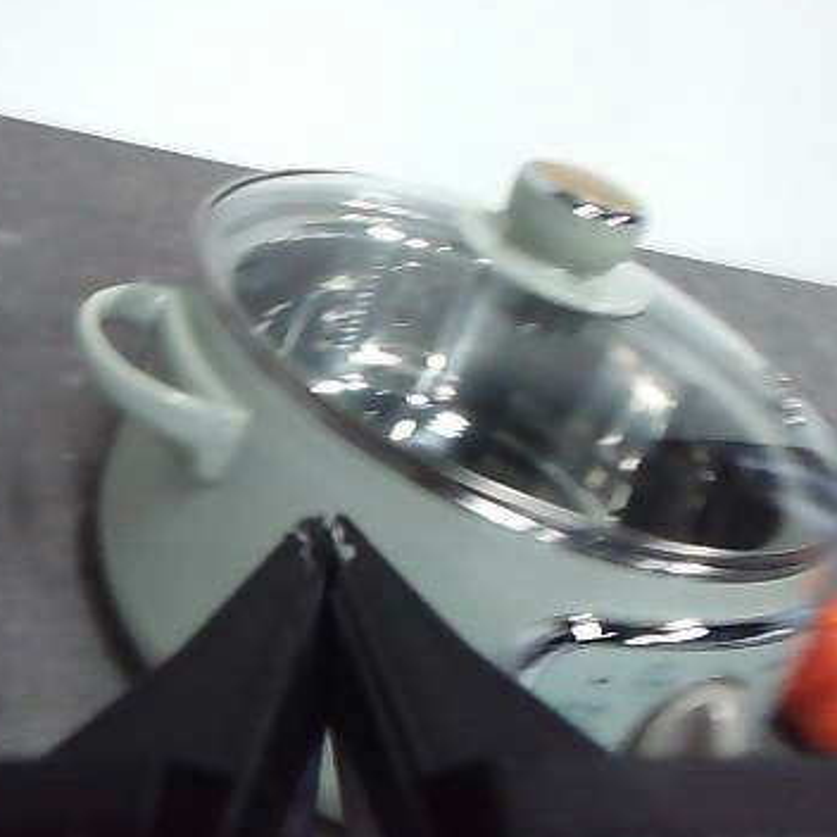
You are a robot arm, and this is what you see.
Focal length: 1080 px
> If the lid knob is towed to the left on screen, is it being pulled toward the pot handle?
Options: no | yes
yes
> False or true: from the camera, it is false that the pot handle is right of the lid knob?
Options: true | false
true
